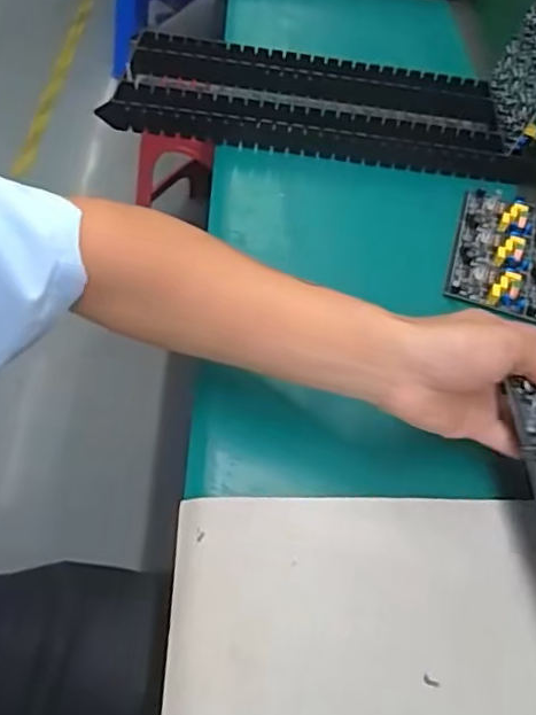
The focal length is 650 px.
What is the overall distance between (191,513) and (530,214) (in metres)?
0.40

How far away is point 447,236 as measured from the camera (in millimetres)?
607

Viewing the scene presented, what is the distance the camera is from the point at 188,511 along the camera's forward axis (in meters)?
0.41

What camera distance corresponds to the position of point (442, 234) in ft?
2.00

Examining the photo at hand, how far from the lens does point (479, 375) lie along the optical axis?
0.38 meters

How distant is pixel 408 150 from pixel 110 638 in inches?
19.43

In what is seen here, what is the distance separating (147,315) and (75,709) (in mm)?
314

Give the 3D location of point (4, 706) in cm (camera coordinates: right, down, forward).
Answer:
(-19.2, 25.3, 52.3)

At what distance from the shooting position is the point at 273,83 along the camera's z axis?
2.177 feet

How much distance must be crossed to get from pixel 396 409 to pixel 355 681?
147 millimetres

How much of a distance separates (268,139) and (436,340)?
1.080 feet

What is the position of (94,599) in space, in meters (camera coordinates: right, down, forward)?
(-0.138, 0.193, 0.565)

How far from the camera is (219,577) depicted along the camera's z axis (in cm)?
39.3

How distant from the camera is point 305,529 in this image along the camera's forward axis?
0.41 m

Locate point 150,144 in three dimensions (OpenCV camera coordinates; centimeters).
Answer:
(-21.2, -39.9, 119.0)

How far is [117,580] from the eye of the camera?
57.9 centimetres

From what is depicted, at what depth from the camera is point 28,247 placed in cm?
36.5

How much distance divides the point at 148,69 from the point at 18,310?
40.3 cm
